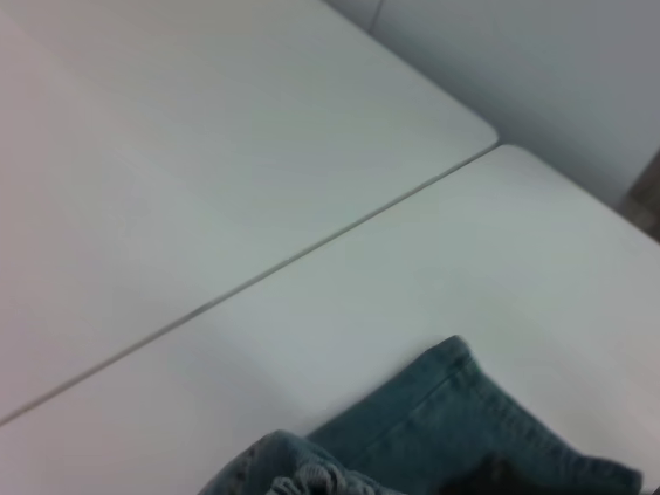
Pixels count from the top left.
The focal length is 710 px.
Straight-line distance, the point at (400, 324) to the point at (427, 404)?
[A] 7.7 cm [B] 4.0 cm
A
In this image, which is closer: the point at (460, 245) or the point at (290, 66)?
[A] the point at (290, 66) [B] the point at (460, 245)
B
What's the camera's distance to the point at (400, 324)?
[A] 57.7 cm [B] 33.6 cm [C] 99.2 cm
A
